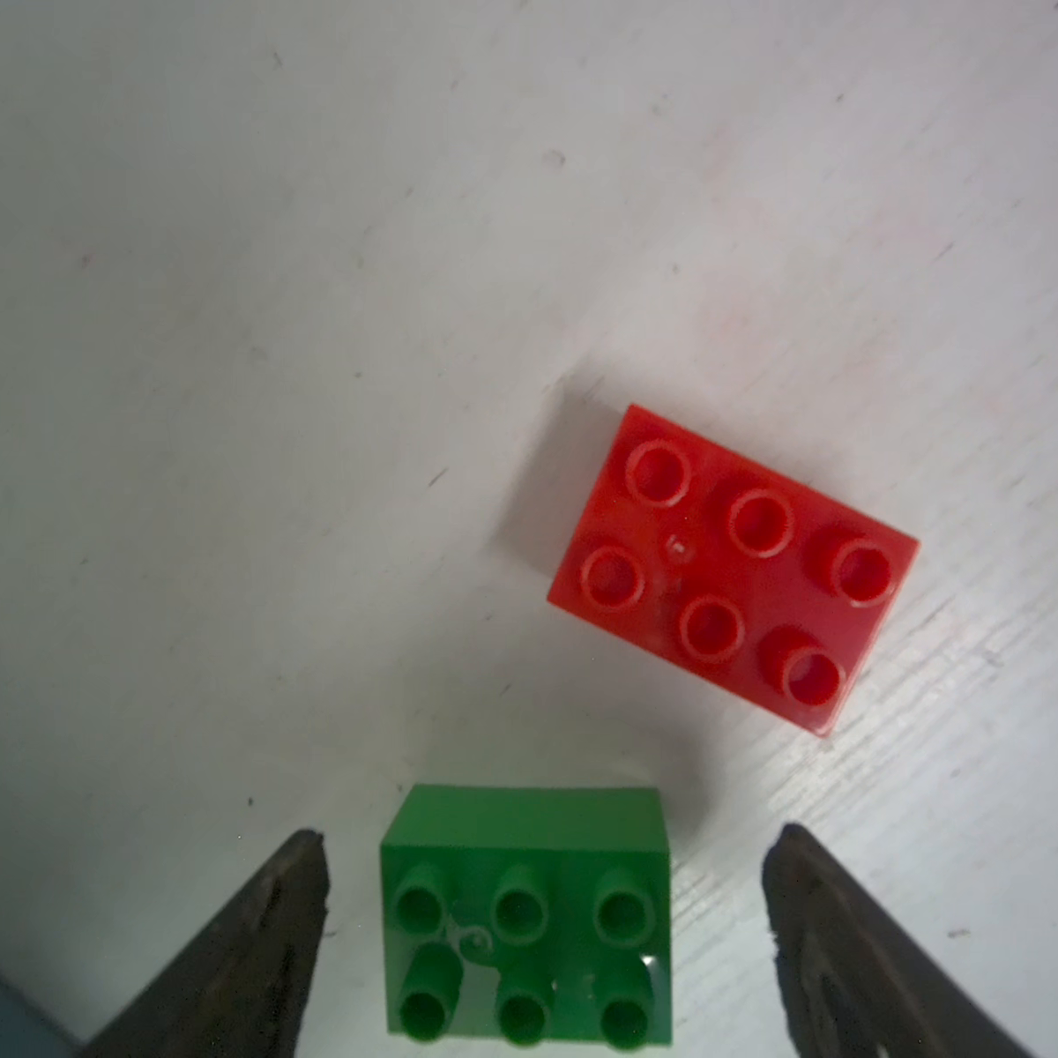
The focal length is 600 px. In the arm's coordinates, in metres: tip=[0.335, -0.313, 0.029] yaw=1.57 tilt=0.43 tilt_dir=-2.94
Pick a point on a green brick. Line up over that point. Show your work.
Green brick: pixel (527, 916)
Going straight down, the gripper lands at: (552, 856)
Offset right in the picture ≈ -0.003 m
Offset up in the picture ≈ -0.008 m
Picture right, in the arm's axes = (cos(yaw), sin(yaw)) = (cos(1.57), sin(1.57)) = (0.001, 1.000)
Picture up, in the arm's axes = (-sin(yaw), cos(yaw)) = (-1.000, 0.001)
Move = offset right · picture right + offset up · picture up = -0.003 · (0.001, 1.000) + (-0.008) · (-1.000, 0.001) = (0.008, -0.003) m
Goal = tip + move = (0.335, -0.313) + (0.008, -0.003) = (0.343, -0.316) m
Distance to move = √(0.008² + (-0.003)²) = 0.009 m
Already lined up (within 0.02 m)? 0.009 < 0.02, so yes
